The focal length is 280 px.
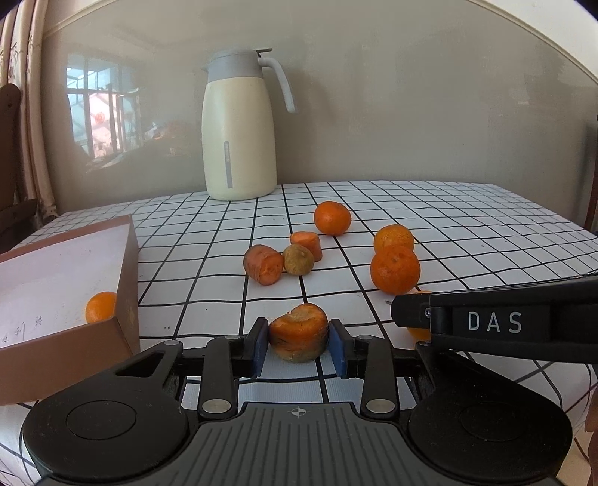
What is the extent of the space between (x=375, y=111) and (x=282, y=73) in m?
0.245

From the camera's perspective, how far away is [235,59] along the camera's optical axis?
0.368m

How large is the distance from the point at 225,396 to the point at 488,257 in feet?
0.990

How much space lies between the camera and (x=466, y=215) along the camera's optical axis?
15.10 inches

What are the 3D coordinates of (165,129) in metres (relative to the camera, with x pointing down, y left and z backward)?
(-0.284, 0.293, -0.515)

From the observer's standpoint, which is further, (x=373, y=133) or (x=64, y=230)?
(x=373, y=133)

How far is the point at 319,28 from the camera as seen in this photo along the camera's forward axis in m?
0.448

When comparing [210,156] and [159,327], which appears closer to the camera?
[159,327]

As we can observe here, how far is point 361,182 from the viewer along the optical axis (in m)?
0.563

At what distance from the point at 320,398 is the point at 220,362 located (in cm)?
7.2

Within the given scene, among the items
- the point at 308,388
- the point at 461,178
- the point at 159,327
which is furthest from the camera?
the point at 461,178

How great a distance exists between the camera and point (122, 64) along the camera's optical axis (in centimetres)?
42.7

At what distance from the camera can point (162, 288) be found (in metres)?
0.229

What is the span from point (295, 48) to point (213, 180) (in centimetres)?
33.7

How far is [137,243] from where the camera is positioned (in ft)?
0.982

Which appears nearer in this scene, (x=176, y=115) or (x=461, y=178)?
(x=176, y=115)

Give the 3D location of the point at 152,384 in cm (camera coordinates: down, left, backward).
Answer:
(3.5, 4.1, -6.4)

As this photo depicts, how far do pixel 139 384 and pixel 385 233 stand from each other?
229 mm

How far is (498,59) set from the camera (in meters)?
0.471

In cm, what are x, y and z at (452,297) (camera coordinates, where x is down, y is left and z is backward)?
(1.2, -5.0, -8.1)

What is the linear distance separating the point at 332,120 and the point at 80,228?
1.669ft

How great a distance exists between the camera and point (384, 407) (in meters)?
0.060

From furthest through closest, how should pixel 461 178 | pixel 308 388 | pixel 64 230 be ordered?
pixel 461 178, pixel 64 230, pixel 308 388
